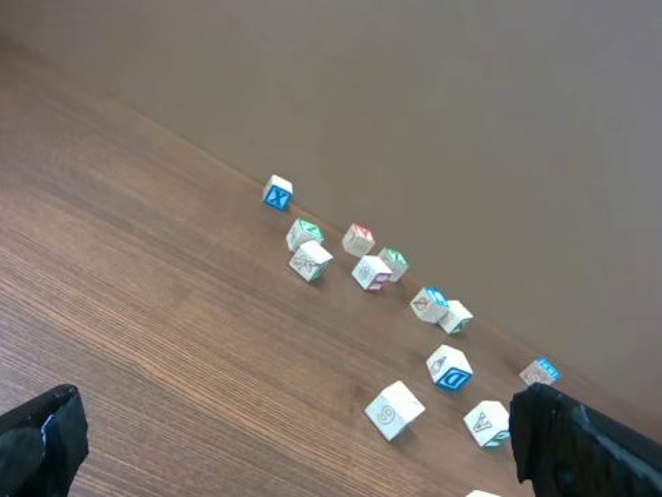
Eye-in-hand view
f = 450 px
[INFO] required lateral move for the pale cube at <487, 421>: right
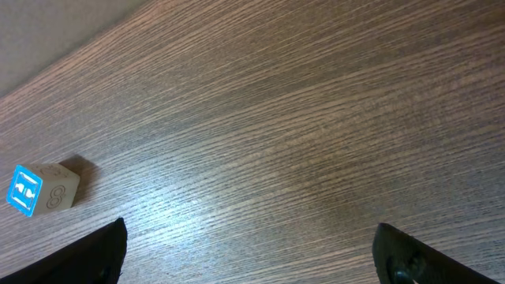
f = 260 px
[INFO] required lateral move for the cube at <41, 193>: left
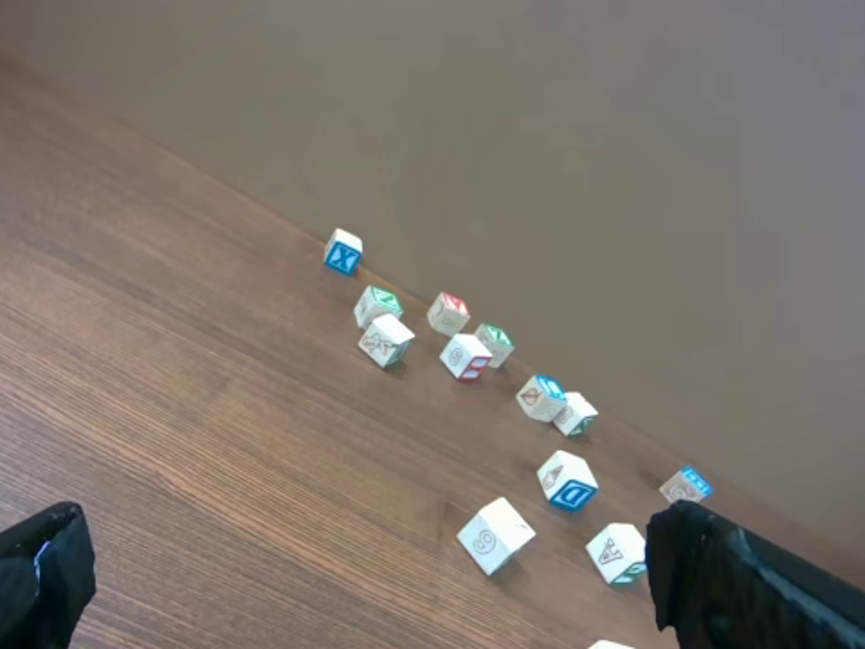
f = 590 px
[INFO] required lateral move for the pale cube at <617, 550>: right
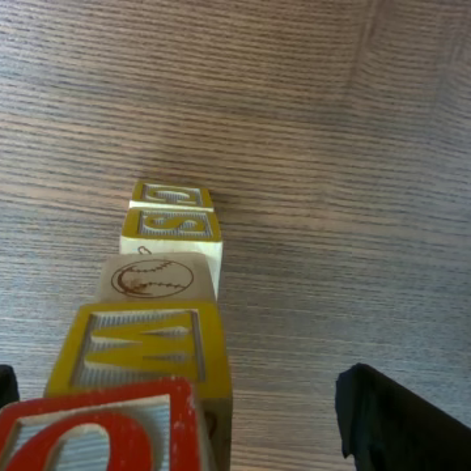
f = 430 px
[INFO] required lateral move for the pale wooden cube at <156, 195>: left
